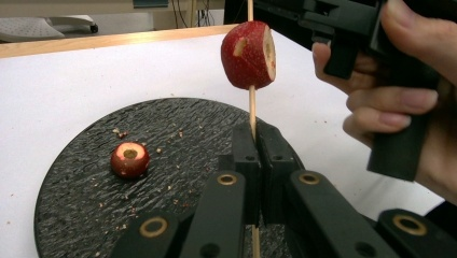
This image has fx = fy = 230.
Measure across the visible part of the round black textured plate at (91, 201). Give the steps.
True size ≈ 19.9 cm
Edges: (35, 228), (238, 108)
Size in pixels = √((238 - 35)² + (228 - 108)²) = 236 px
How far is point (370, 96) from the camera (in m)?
0.134
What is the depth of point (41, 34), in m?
1.323
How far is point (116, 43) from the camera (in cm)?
41.1
